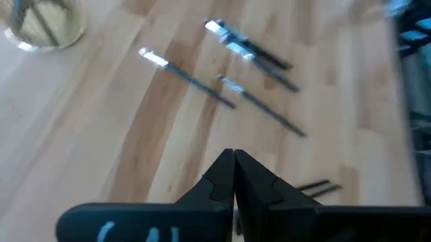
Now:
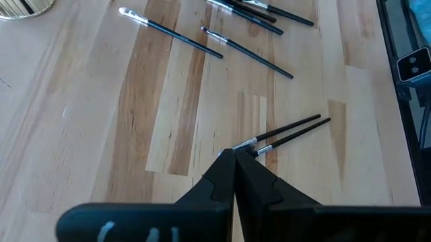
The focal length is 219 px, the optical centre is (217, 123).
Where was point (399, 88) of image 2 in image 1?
[417, 158]
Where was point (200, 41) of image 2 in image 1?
[215, 89]
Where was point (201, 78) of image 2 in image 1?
[210, 128]
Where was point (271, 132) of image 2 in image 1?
hidden
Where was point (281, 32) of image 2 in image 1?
[297, 89]
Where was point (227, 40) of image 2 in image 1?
[242, 91]
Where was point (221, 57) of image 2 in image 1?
[234, 107]
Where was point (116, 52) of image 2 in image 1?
[129, 92]
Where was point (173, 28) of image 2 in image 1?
[191, 73]
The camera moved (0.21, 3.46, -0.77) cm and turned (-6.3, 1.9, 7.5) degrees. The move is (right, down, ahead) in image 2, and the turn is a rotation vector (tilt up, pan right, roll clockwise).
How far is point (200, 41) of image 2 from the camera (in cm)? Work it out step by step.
In image 1: (215, 89)
Lens distortion: small
Without the rotation = (215, 89) rotated by (6.3, -1.9, -7.5) degrees = (201, 65)
Shift in y = 65 − 41 = 24 px
Pixels from centre = 65 − 123 = -58 px
Depth = (focal length × move down − pixels from centre × move ahead) ÷ shift = (219 × 3.46 − (-58) × (-0.77)) ÷ 24 = (757.74 − 44.66) ÷ 24 = 713.08 ÷ 24 = 29.7 cm
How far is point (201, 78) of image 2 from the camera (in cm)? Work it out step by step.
In image 1: (210, 128)
Lens distortion: small
Without the rotation = (210, 128) rotated by (6.3, -1.9, -7.5) degrees = (202, 105)
Shift in y = 105 − 78 = 27 px
Pixels from centre = 105 − 123 = -18 px
Depth = (focal length × move down − pixels from centre × move ahead) ÷ shift = (219 × 3.46 − (-18) × (-0.77)) ÷ 27 = (757.74 − 13.86) ÷ 27 = 743.88 ÷ 27 = 27.6 cm
